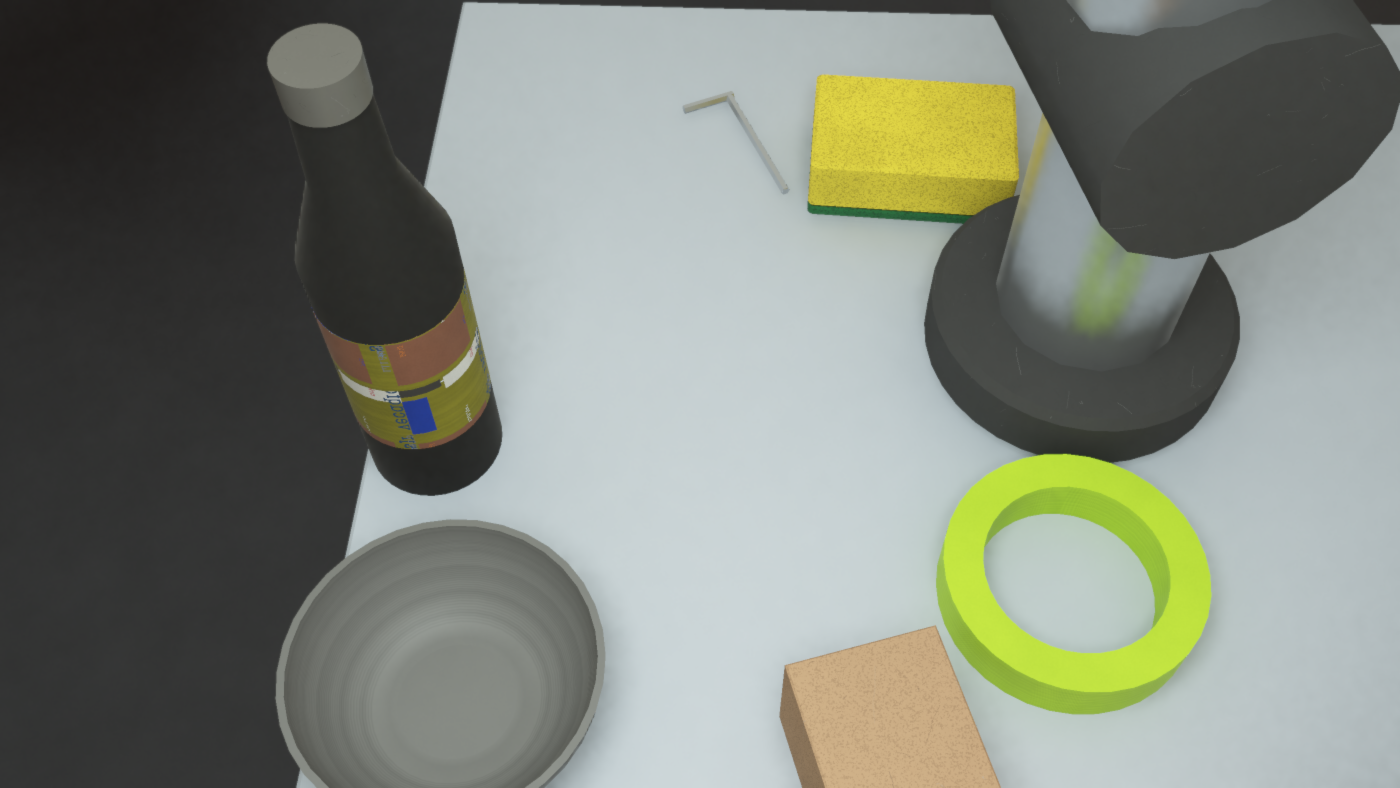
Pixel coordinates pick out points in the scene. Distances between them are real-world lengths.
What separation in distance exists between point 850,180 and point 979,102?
81mm

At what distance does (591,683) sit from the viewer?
0.53m

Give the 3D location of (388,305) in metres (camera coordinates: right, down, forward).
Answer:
(-0.113, -0.032, 0.498)

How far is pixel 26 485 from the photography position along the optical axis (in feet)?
4.73

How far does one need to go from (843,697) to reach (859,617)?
0.262ft

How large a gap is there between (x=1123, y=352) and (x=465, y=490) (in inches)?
11.64

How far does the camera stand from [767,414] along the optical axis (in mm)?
634

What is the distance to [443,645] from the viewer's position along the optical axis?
1.862 feet

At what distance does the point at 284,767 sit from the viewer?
1.27 m

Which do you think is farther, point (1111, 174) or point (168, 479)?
point (168, 479)

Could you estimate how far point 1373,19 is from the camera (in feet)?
5.98

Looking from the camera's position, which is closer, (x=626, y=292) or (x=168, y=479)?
(x=626, y=292)

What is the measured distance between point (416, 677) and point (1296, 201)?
1.267 ft

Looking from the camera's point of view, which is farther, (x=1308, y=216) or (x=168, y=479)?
(x=168, y=479)

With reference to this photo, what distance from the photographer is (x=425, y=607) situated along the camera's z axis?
0.57 meters

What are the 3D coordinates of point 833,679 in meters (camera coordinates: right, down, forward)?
(0.049, 0.105, 0.505)

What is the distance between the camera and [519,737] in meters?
0.55

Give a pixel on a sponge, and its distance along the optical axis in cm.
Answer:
(911, 148), 67.7 cm
